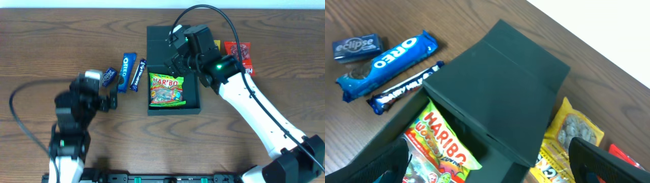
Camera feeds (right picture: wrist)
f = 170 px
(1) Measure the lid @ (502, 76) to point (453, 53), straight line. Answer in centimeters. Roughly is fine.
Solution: Around 12 centimeters.
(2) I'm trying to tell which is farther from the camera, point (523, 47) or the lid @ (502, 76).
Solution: Point (523, 47).
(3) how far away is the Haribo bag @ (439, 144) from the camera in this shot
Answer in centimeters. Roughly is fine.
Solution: Around 28 centimeters.
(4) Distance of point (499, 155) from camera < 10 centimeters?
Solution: No.
